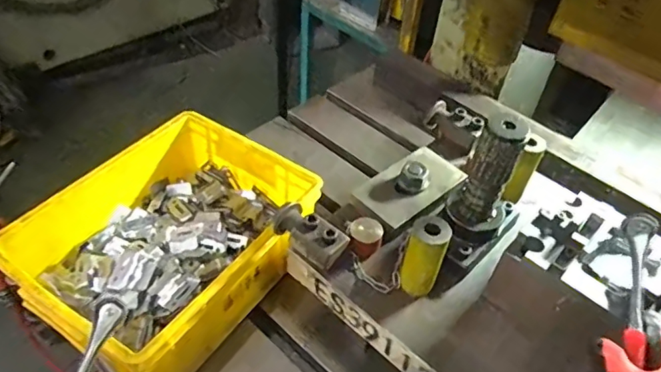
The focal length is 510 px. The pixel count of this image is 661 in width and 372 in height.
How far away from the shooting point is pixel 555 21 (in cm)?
33.4

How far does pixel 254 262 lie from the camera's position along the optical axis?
0.620 meters

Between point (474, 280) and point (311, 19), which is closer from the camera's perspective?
point (474, 280)

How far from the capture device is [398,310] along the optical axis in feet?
1.857

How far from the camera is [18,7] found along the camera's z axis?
7.832 feet

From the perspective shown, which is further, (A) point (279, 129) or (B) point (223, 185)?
(A) point (279, 129)

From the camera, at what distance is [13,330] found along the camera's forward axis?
1644 mm

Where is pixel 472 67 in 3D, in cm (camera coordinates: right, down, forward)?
(28.4, -23.5, 101.8)

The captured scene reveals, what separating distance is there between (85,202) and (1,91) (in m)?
2.062

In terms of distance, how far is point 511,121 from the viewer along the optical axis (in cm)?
52.7

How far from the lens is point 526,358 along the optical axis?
528 millimetres

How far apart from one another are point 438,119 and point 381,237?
0.252 meters

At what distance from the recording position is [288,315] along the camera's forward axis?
70.7 centimetres

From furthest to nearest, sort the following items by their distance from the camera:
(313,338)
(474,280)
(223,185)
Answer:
(223,185) → (313,338) → (474,280)

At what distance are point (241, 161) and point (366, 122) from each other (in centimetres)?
27.2

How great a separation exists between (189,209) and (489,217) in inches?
16.77

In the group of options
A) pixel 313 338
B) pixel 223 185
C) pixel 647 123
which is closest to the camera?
pixel 313 338

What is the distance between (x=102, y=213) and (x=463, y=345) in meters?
0.513

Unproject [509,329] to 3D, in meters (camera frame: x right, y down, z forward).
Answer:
(0.196, 0.157, 0.548)

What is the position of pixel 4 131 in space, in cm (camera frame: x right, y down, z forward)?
(-155.5, -25.7, 247.8)

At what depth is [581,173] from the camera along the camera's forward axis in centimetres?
87.6

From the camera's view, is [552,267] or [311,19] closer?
[552,267]

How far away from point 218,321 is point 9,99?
2281 millimetres
